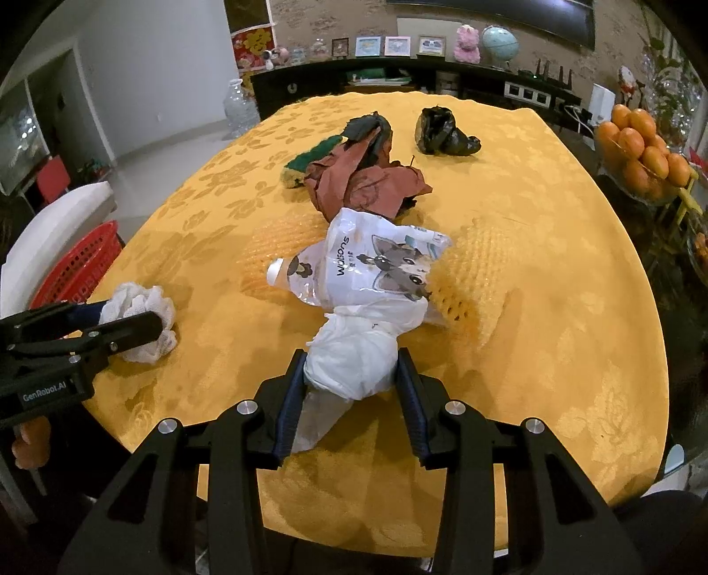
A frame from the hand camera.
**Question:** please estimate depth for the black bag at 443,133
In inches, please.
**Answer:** 9.5

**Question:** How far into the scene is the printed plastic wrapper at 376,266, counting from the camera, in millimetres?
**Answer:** 124

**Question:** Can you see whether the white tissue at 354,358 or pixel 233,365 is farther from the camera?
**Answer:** pixel 233,365

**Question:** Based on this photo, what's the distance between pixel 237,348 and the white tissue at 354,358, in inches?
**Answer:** 3.0

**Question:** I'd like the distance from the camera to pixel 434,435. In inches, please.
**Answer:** 2.7

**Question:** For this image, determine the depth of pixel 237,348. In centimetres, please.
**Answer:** 14.1

